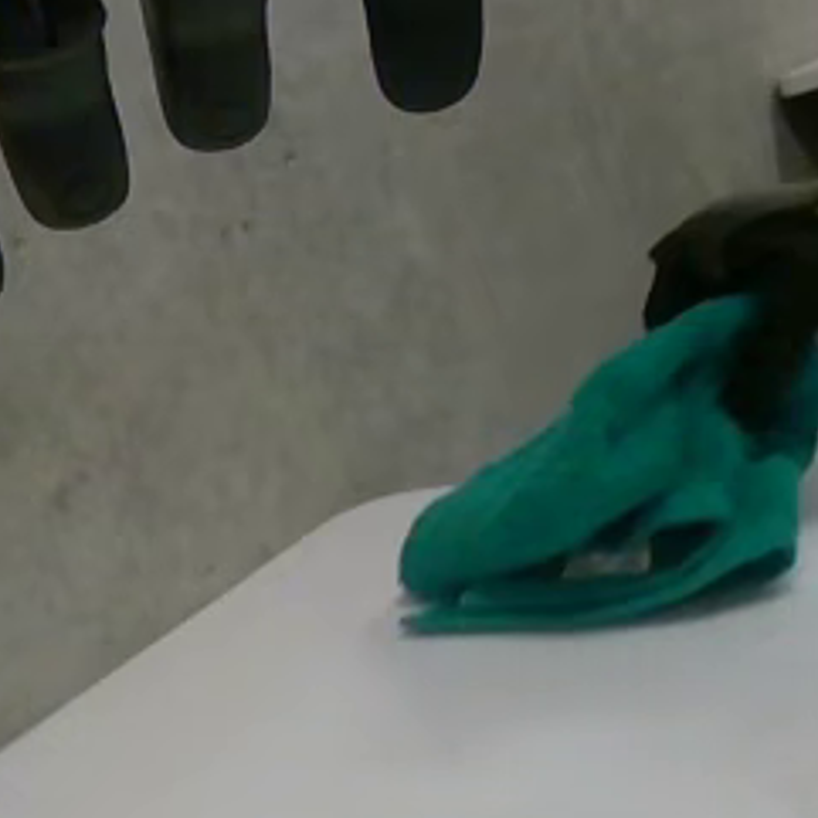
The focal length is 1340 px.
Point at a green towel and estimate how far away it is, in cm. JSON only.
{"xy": [643, 507], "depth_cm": 61.9}
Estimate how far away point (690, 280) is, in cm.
63.9
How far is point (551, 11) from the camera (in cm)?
123.7
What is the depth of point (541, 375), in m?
1.20
